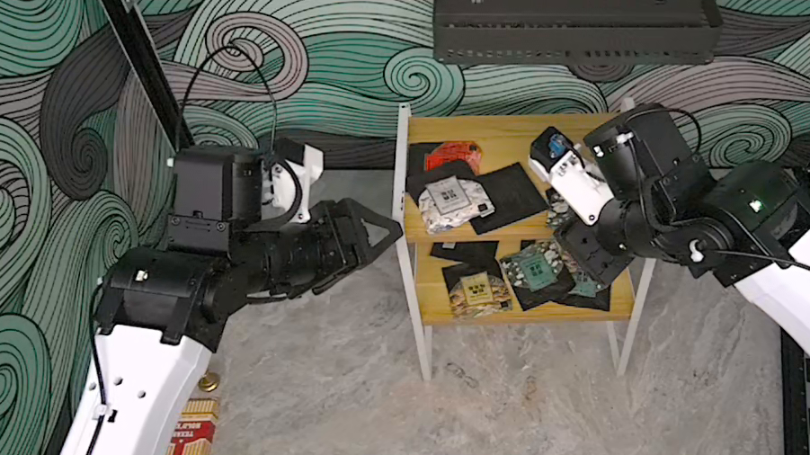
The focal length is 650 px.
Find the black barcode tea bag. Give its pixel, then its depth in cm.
(473, 262), 90.1 cm
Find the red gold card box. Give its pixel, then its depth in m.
(191, 431), 0.890 m
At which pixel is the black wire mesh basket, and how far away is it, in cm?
(485, 22), 97.1 cm
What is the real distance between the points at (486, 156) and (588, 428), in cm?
41.4
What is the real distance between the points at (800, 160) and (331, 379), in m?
0.965
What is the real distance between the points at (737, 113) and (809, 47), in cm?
16.1
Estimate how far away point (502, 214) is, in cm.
72.6
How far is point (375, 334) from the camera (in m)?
1.014
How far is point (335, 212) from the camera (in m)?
0.593
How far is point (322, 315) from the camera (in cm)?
104.0
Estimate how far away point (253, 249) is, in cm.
54.8
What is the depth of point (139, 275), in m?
0.456
